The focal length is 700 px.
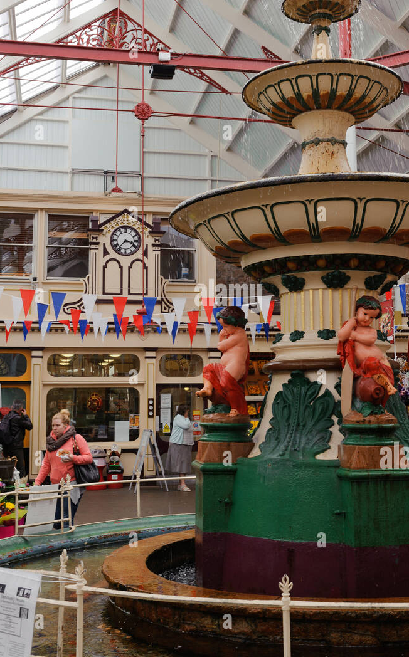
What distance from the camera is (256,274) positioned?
4.93m

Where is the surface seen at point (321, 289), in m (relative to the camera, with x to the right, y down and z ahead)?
(0.77, -0.26, 4.60)

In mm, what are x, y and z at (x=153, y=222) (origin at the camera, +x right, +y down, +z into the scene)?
(-1406, -2916, 19422)

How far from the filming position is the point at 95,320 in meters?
15.1

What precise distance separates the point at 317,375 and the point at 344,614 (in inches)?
59.3

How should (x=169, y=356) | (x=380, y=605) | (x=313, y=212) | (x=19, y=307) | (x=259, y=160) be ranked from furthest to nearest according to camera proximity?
(x=259, y=160) → (x=169, y=356) → (x=19, y=307) → (x=313, y=212) → (x=380, y=605)

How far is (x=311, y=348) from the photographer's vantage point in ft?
14.8

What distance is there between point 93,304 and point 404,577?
10.5 m

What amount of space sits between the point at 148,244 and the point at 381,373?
15.3m

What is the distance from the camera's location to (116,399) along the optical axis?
18.1m

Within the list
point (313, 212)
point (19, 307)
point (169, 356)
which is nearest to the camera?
point (313, 212)

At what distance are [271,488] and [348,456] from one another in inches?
22.8

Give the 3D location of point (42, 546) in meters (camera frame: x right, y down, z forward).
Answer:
(-1.32, 1.79, 5.80)

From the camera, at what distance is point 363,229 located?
4232 millimetres

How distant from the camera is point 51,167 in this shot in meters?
21.8

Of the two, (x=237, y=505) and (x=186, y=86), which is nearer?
(x=237, y=505)

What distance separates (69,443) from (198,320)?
431 inches

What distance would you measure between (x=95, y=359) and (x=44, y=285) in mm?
2662

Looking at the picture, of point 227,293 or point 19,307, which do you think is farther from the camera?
point 227,293

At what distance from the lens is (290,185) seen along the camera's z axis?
13.4 feet

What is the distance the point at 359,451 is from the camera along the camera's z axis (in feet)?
12.9

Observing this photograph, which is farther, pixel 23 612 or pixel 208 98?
pixel 208 98

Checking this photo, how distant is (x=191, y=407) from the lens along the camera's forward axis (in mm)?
18532
